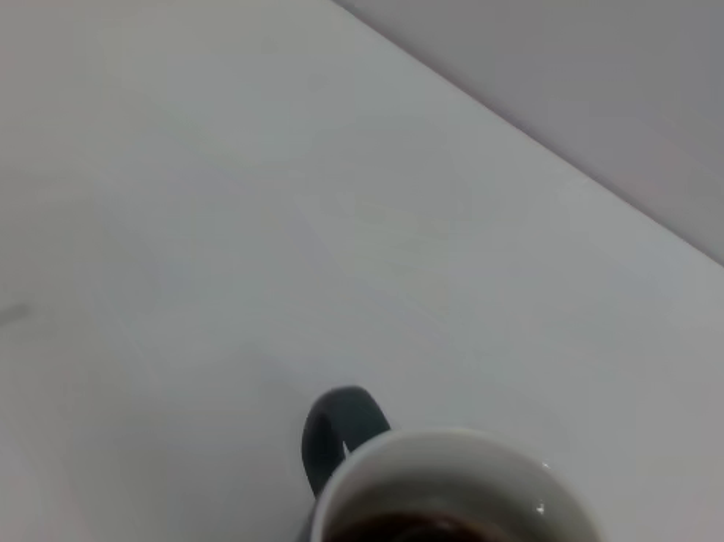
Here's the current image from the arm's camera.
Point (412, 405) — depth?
35.8 centimeters.

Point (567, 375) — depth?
38.3 centimeters.

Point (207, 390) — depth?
34.9 centimeters.

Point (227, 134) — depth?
46.2 centimeters.

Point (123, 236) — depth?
40.0 centimeters.

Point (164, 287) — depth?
38.3 centimeters.

